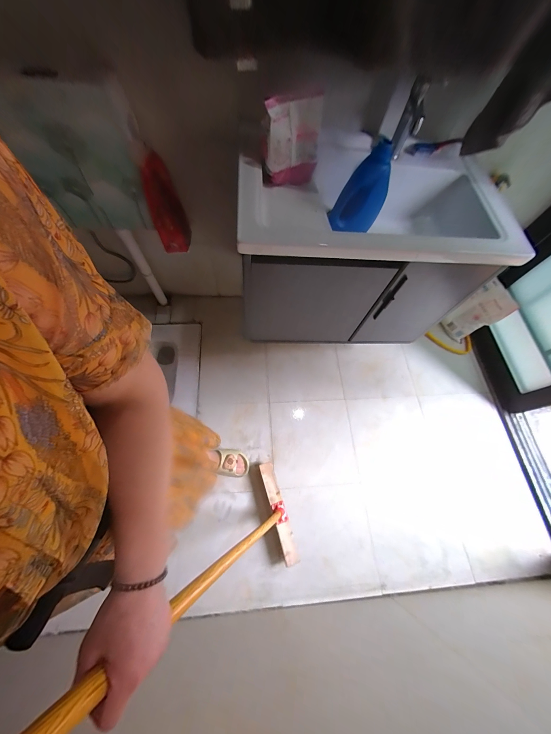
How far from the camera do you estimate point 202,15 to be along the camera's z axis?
0.541 metres

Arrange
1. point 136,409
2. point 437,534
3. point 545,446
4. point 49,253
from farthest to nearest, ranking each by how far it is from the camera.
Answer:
point 545,446
point 437,534
point 136,409
point 49,253

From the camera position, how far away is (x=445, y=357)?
1.447m

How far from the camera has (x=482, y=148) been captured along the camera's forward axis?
795 millimetres

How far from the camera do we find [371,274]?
2.506ft

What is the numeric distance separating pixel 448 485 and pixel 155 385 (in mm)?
1455

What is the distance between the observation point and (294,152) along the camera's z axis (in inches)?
29.56

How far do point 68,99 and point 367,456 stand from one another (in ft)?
5.207

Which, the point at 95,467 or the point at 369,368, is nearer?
the point at 95,467

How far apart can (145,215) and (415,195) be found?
0.963 metres

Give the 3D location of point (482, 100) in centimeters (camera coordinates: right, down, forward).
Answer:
(57.6, -74.3, 70.2)

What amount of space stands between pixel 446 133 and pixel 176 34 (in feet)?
2.723

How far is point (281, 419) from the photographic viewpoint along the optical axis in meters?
1.274

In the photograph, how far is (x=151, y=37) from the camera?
2.023 ft

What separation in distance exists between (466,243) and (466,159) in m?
0.416

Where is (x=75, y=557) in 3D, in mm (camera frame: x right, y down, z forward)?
(-158, 150, 198)

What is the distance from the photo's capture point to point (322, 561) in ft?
3.364

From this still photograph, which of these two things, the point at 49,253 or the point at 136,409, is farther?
the point at 136,409

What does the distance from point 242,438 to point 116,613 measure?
3.086ft

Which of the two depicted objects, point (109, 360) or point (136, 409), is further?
point (136, 409)

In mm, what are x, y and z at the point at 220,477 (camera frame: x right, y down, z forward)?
(-252, 509, 1157)

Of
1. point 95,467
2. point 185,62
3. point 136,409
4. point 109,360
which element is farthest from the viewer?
point 185,62

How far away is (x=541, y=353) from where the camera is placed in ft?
3.817
